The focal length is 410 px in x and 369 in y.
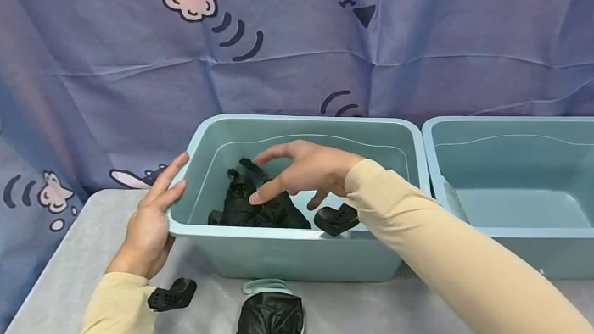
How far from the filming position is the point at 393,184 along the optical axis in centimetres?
35.6

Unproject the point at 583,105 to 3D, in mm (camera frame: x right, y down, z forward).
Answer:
(443, -105, 572)

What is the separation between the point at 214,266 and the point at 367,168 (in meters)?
0.352

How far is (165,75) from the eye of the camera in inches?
24.79

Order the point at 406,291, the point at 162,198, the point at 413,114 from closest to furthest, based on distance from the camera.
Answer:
the point at 162,198 < the point at 406,291 < the point at 413,114

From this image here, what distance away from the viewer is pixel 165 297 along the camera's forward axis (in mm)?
473

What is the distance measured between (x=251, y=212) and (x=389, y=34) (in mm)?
347

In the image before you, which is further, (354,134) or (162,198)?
(354,134)

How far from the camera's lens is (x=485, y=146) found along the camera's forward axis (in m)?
0.682

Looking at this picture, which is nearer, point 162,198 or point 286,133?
point 162,198

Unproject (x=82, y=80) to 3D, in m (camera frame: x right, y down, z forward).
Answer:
(-0.307, -0.139, 0.631)

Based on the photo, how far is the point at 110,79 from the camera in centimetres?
62.4

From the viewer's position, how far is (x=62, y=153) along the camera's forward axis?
73.1cm

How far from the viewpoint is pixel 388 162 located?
2.039 feet

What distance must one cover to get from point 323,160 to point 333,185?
3.1 cm

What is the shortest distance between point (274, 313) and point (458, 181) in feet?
1.433

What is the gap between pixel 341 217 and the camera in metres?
0.408

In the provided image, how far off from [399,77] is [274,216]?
28.6cm

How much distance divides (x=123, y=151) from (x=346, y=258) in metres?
0.421

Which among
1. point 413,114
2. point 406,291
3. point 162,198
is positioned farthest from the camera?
point 413,114

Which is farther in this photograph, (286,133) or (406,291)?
(286,133)

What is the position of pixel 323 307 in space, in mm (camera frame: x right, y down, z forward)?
(39, 217, 575)

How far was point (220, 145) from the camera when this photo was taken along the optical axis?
2.107 ft
